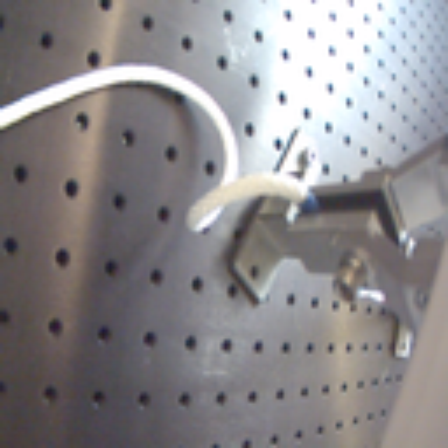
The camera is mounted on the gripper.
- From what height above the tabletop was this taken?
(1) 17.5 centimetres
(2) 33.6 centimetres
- (1) 17.5 centimetres
